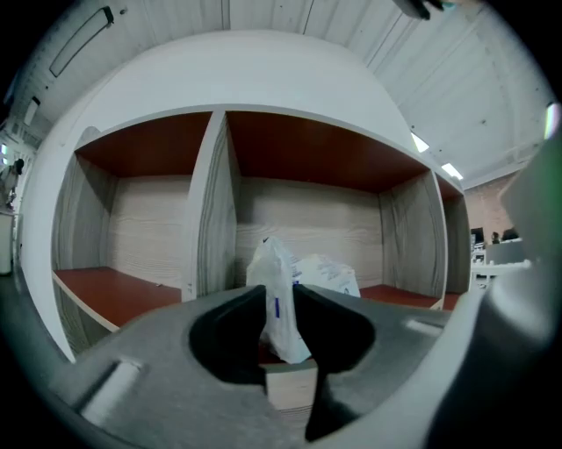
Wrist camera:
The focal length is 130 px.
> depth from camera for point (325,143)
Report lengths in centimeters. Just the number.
13.5
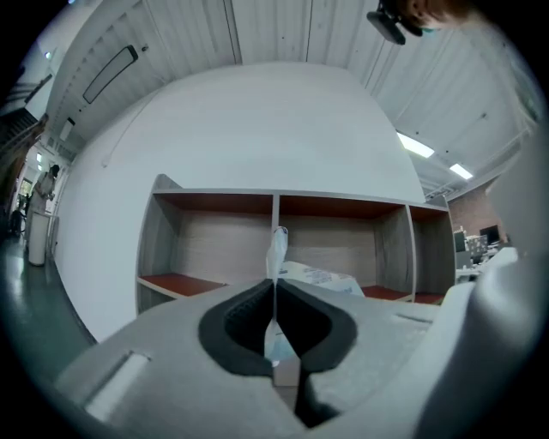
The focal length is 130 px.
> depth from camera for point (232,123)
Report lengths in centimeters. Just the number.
47.7
